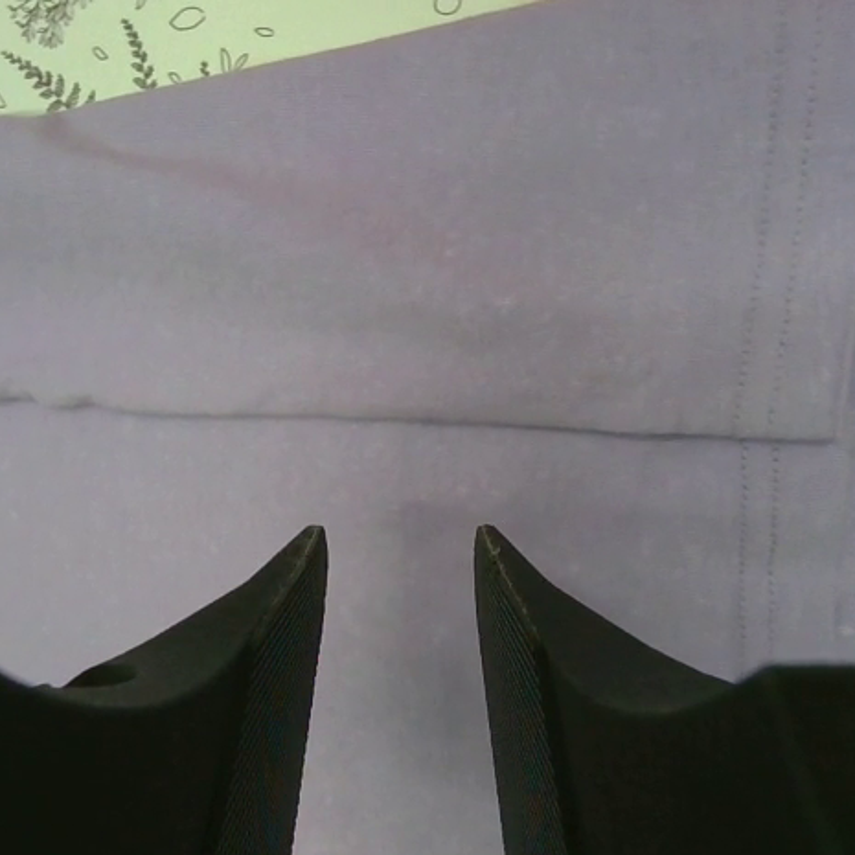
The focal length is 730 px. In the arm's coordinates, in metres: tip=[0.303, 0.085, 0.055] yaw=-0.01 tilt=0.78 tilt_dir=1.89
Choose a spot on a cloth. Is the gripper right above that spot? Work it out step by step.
Cloth: pixel (263, 265)
Going straight down, the gripper lands at: (452, 499)
Gap right in the image ≈ -0.053 m
Gap up in the image ≈ 0.061 m
Image right, in the arm's axes = (cos(yaw), sin(yaw)) = (cos(-0.01), sin(-0.01)) = (1.000, -0.010)
Image up, in the arm's axes = (-sin(yaw), cos(yaw)) = (0.010, 1.000)
Move = gap right · image right + gap up · image up = -0.053 · (1.000, -0.010) + 0.061 · (0.010, 1.000) = (-0.052, 0.062) m
Goal = tip + move = (0.303, 0.085) + (-0.052, 0.062) = (0.251, 0.147) m
Distance to move = √((-0.052)² + 0.062²) = 0.081 m
Lined up (within 0.02 m)? 0.081 ≥ 0.02, so no
